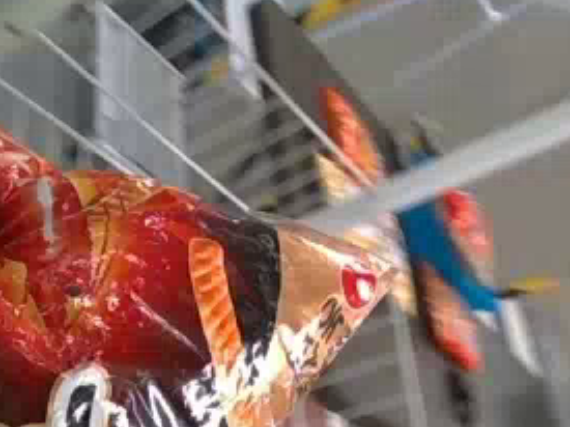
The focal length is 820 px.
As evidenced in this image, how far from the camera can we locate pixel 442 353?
1.454 meters

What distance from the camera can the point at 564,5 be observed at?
0.429 metres

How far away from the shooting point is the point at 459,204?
1.501 m

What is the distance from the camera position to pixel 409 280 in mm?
1393

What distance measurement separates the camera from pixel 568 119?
49.5 cm

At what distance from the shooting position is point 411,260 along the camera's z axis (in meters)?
1.445

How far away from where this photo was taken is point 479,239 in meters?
1.544

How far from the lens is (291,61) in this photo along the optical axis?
1427 mm
